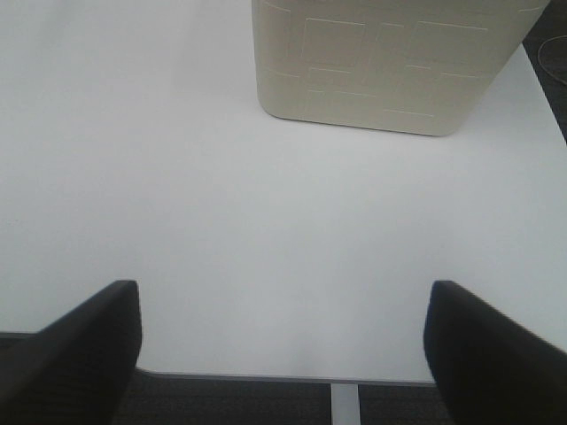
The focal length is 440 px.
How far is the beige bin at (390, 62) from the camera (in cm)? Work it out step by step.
Real span ≈ 21.6 cm
Opposite edges: (255, 68), (502, 68)
Span in the image = 502 - 255 = 247 px
Distance from the camera = focal length × real span / span in the image = 440 × 21.6 / 247 = 38.5 cm
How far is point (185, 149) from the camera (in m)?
0.447
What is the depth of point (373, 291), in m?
0.362
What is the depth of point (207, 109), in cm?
48.2
